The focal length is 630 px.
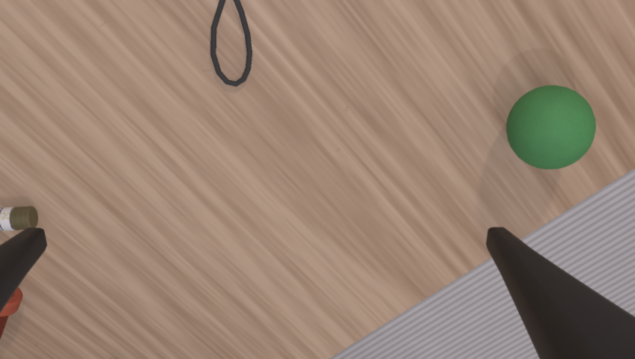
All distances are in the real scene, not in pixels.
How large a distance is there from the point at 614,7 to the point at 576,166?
0.342 ft

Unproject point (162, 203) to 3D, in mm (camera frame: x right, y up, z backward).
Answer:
(-104, -16, -424)

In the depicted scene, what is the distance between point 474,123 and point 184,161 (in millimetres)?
188

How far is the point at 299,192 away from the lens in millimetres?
422

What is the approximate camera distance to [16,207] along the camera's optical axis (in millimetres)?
416

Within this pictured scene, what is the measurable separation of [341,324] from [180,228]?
14.2cm

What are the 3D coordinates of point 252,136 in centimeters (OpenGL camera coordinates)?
(-4.1, 2.8, -40.3)

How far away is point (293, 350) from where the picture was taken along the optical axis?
487 millimetres

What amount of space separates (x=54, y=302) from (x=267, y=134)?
0.209 m

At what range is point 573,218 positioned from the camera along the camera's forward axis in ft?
4.284

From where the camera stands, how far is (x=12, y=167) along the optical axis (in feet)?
1.345

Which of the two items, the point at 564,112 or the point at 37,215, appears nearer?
the point at 564,112

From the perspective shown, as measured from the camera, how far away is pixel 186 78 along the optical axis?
0.384 meters

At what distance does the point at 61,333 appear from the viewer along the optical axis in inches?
18.72

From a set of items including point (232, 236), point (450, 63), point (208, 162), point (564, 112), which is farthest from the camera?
point (232, 236)

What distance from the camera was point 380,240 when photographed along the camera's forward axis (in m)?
0.441

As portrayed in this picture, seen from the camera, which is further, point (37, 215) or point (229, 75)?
point (37, 215)
